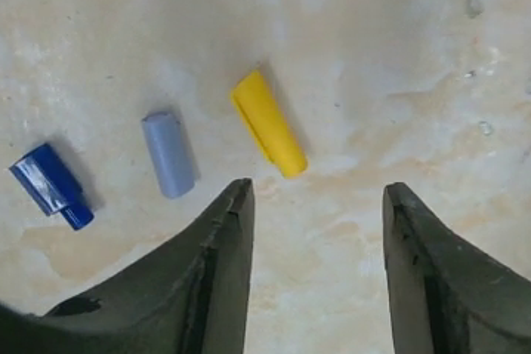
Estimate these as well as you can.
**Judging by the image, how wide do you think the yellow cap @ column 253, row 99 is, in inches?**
It measures about 0.5 inches.

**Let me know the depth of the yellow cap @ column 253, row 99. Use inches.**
8.1 inches from the camera.

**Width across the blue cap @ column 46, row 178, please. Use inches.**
I'd say 0.6 inches.

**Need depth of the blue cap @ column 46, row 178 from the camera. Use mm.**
It's roughly 206 millimetres from the lens.

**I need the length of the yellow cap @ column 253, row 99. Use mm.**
around 40 millimetres

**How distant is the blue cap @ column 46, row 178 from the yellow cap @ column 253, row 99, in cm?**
It's about 7.9 centimetres.

